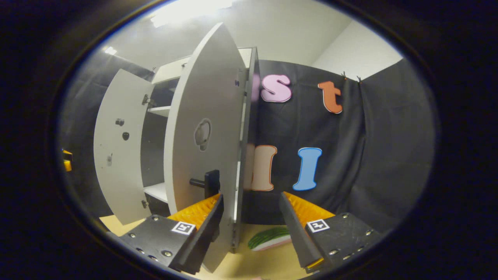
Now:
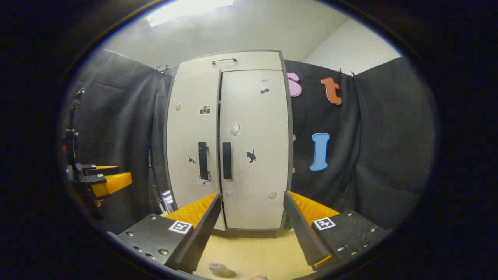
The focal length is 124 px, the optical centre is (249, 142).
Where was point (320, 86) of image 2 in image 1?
[316, 91]
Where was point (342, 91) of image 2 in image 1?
[344, 98]
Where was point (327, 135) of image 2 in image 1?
[318, 150]
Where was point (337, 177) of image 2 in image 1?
[327, 200]
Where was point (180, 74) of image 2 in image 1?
[159, 76]
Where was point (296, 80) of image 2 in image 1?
[286, 83]
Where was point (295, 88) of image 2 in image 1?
[283, 92]
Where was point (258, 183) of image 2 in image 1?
hidden
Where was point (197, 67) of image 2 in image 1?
[170, 71]
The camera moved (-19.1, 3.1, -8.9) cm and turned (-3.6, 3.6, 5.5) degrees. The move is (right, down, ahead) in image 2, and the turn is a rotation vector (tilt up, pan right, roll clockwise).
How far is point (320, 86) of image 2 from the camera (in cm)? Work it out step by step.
Match in image 1: (316, 91)
Lens distortion: too large to triangulate
Depth ≈ 75.6 cm
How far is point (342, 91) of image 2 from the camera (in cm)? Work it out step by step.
Match in image 1: (344, 98)
Lens distortion: too large to triangulate
Depth ≈ 74.3 cm
